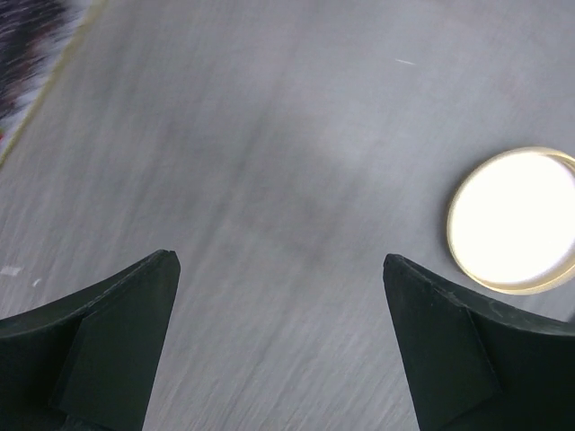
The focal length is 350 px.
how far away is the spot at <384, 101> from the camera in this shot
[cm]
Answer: Maybe 19.9 centimetres.
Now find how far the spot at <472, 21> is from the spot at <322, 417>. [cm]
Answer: My estimate is 26.4 centimetres.
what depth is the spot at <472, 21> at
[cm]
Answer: It's 18.8 centimetres away.
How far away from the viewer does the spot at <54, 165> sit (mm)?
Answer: It's 213 millimetres away.
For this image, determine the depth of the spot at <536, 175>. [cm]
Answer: Depth: 20.4 centimetres.
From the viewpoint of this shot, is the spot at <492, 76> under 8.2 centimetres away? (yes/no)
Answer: no
